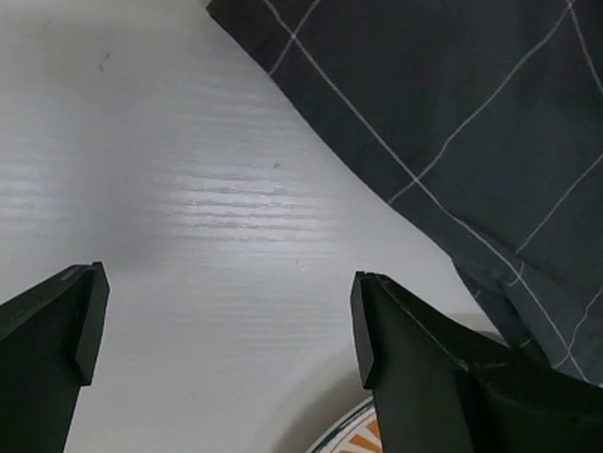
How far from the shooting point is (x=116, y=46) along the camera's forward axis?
18.4 cm

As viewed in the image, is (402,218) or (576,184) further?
(576,184)

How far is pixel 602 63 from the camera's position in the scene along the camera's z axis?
26.9 cm

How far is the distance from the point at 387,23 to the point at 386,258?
0.113 metres

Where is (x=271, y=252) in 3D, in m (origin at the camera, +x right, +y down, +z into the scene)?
(-0.013, 0.011, 0.253)

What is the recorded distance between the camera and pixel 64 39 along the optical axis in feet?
0.578

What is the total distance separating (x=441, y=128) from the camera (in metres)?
0.250

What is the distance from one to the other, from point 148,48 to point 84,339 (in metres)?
0.100

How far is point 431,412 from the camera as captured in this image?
0.096m

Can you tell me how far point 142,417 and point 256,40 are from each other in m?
0.181

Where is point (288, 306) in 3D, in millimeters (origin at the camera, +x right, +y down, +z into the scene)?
(-7, 37, 273)

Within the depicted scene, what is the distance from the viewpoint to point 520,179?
11.07 inches

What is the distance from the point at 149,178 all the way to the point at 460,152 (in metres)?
0.134

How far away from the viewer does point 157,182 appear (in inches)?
8.42

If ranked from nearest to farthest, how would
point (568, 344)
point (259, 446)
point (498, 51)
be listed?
1. point (498, 51)
2. point (259, 446)
3. point (568, 344)

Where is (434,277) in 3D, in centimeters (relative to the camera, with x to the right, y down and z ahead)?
(6.7, 2.6, 30.6)

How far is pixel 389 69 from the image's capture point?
22.7 cm

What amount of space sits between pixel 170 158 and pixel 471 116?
5.05 inches

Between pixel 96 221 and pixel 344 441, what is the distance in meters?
0.208

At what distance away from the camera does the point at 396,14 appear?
21.7 cm

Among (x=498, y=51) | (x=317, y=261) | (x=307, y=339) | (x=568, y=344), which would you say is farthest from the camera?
(x=568, y=344)

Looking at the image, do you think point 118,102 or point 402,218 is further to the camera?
point 402,218

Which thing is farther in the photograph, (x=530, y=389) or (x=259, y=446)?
(x=259, y=446)
